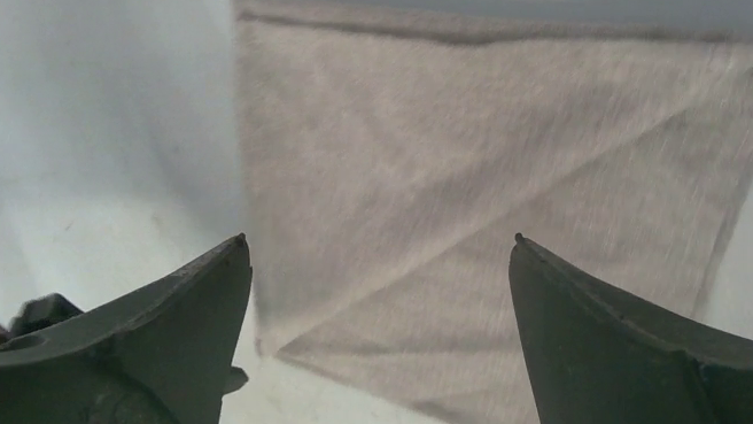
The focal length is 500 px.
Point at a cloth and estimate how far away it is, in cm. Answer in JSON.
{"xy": [445, 131], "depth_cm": 24.6}
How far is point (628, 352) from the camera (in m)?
0.078
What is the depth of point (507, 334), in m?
0.273
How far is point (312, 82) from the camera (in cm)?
26.8
